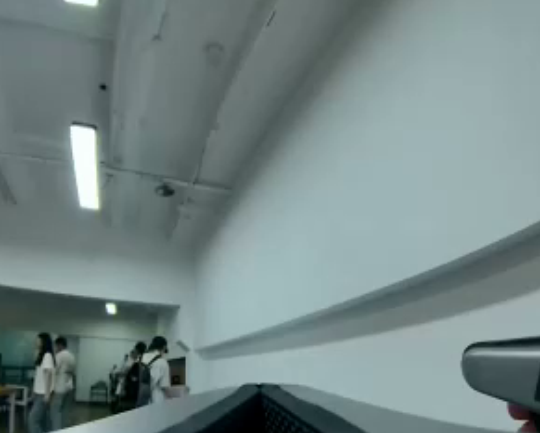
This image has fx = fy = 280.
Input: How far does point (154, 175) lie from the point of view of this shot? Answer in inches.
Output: 104.7in
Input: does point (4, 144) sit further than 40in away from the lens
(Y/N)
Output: Y
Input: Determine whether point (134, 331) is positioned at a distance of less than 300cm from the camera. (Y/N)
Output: N
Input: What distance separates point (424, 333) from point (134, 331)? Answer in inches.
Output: 214.9in
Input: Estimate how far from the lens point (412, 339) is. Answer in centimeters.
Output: 102.5cm
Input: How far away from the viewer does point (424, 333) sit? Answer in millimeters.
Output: 991mm
